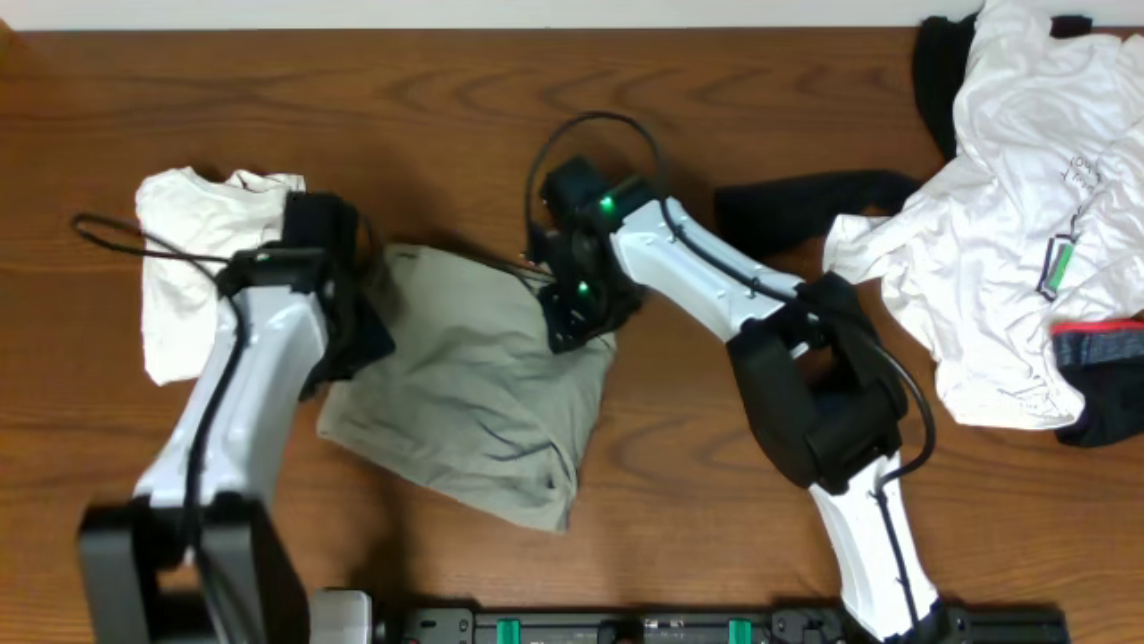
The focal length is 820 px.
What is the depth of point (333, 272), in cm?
59.9
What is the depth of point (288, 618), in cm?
46.2
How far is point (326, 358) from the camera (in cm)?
71.1
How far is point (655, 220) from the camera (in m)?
0.67
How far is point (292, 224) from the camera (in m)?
0.66
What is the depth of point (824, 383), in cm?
56.4
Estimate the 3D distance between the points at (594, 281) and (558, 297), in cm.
5.4
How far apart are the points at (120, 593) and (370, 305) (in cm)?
38.8
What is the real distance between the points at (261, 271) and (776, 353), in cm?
36.2
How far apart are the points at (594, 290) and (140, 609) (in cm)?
49.1
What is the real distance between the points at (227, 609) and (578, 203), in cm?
46.9
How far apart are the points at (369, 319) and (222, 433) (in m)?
0.31
